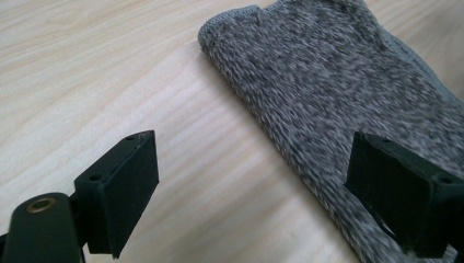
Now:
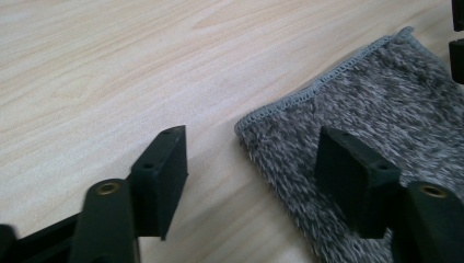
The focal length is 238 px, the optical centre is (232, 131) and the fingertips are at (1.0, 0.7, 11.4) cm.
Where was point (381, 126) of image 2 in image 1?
[313, 41]
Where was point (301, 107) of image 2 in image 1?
[247, 19]
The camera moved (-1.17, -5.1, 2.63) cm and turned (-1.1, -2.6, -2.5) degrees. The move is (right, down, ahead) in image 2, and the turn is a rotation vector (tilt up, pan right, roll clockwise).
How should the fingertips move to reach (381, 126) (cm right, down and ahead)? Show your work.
Same point in image 1: (313, 41)
Lens distortion: small
Corrected for the turn = (313, 41) rotated by (1.1, 2.6, 2.5) degrees = (330, 38)
Parallax in y = 38 - 126 = -88 px
Pixels from centre = 38 - 131 = -93 px
Depth = (focal length · move down - pixels from centre · move ahead) / parallax = (238 · (-5.1) - (-93) · 2.63) / (-88) = (-1213.8 - (-244.59)) / (-88) = -969.21 / (-88) = 11.0 cm
Right of the camera = (x - centre x) · depth / focal length = (381 - 232) · 11.0 / 238 = 6.9 cm
Down from the camera = (y - centre y) · depth / focal length = (126 - 131) · 11.0 / 238 = -0.2 cm
Offset = (right, down, depth) - fingertips = (6.9, -0.2, 11.0) - (1.0, 0.7, 11.4) = (5.9, -0.9, -0.4) cm
Would the fingertips close on that exact spot? no
